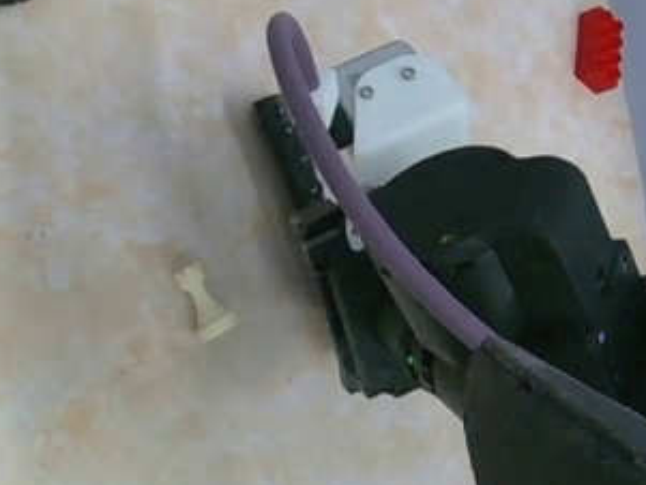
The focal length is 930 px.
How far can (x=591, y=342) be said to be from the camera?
302 millimetres

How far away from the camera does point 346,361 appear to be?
454mm

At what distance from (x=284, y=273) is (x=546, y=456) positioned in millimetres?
414

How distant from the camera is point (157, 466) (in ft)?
1.457

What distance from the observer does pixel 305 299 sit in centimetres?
53.3

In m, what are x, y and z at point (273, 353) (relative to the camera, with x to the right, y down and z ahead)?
(-0.029, 0.060, 0.508)

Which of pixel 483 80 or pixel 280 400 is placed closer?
pixel 280 400

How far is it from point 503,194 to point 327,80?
0.111 metres

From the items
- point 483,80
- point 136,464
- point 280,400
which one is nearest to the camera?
point 136,464

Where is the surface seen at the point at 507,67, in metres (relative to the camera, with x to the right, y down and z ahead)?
(0.135, -0.131, 0.721)

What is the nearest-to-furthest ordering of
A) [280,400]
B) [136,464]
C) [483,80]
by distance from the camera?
[136,464], [280,400], [483,80]

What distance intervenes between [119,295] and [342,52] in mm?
236

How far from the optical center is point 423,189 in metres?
0.318

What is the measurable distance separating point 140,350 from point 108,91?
13.3 centimetres

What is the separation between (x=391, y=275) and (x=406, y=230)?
16 millimetres

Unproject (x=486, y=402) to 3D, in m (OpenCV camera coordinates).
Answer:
(0.023, 0.023, 0.138)

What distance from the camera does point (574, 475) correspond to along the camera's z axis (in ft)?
0.348

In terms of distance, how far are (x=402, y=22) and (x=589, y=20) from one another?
23.1cm

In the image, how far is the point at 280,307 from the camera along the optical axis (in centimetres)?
51.7

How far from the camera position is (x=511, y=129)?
2.326 ft

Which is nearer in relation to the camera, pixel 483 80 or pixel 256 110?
pixel 256 110

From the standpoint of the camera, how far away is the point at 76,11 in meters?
0.460
